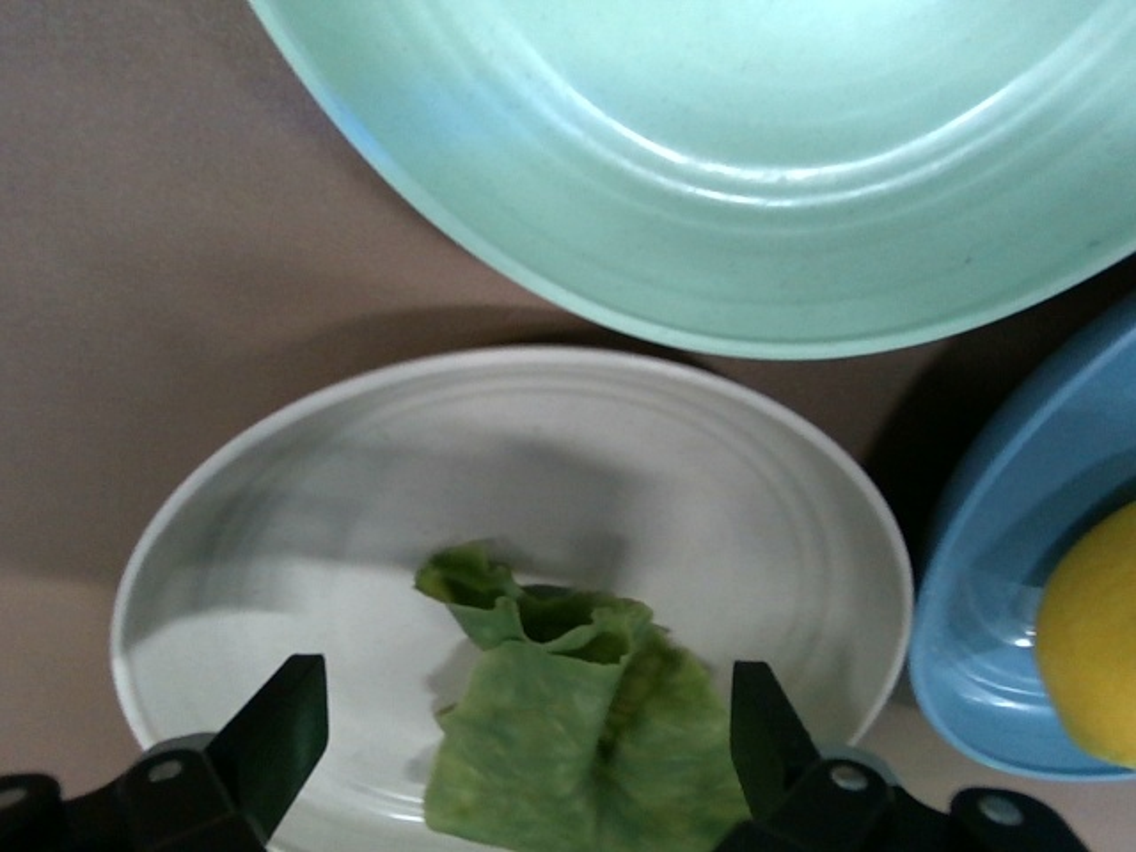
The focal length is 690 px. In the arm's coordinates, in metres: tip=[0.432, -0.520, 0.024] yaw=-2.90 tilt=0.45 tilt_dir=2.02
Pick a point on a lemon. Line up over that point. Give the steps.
Lemon: at (1087, 616)
Spot straight below the gripper: (527, 650)
Error right in the image: about 0.146 m
Error up in the image: about 0.001 m
Image right, in the arm's axes = (cos(yaw), sin(yaw)) = (cos(-2.90), sin(-2.90)) = (-0.971, -0.239)
Image up, in the arm's axes = (-sin(yaw), cos(yaw)) = (0.239, -0.971)
Move = error right * image right + error up * image up = 0.146 * (-0.971, -0.239) + 0.001 * (0.239, -0.971) = (-0.142, -0.036) m
Target = tip + move = (0.432, -0.520) + (-0.142, -0.036) = (0.290, -0.556) m
Distance to move = sqrt((-0.142)^2 + (-0.036)^2) = 0.146 m
Lined up to begin with (within 0.02 m)? 0.146 >= 0.02, so no
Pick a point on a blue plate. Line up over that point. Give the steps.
Blue plate: at (1051, 465)
Spot straight below the gripper: (527, 650)
Error right in the image: about 0.139 m
Error up in the image: about 0.037 m
Image right, in the arm's axes = (cos(yaw), sin(yaw)) = (cos(-2.90), sin(-2.90)) = (-0.971, -0.239)
Image up, in the arm's axes = (-sin(yaw), cos(yaw)) = (0.239, -0.971)
Move = error right * image right + error up * image up = 0.139 * (-0.971, -0.239) + 0.037 * (0.239, -0.971) = (-0.126, -0.069) m
Target = tip + move = (0.432, -0.520) + (-0.126, -0.069) = (0.306, -0.589) m
Distance to move = sqrt((-0.126)^2 + (-0.069)^2) = 0.144 m
Lined up to begin with (within 0.02 m)? 0.144 >= 0.02, so no
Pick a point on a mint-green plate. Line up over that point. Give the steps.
Mint-green plate: at (755, 178)
Spot straight below the gripper: (527, 650)
Error right in the image: about 0.050 m
Error up in the image: about 0.111 m
Image right, in the arm's axes = (cos(yaw), sin(yaw)) = (cos(-2.90), sin(-2.90)) = (-0.971, -0.239)
Image up, in the arm's axes = (-sin(yaw), cos(yaw)) = (0.239, -0.971)
Move = error right * image right + error up * image up = 0.050 * (-0.971, -0.239) + 0.111 * (0.239, -0.971) = (-0.022, -0.120) m
Target = tip + move = (0.432, -0.520) + (-0.022, -0.120) = (0.410, -0.640) m
Distance to move = sqrt((-0.022)^2 + (-0.120)^2) = 0.122 m
Lined up to begin with (within 0.02 m)? 0.122 >= 0.02, so no
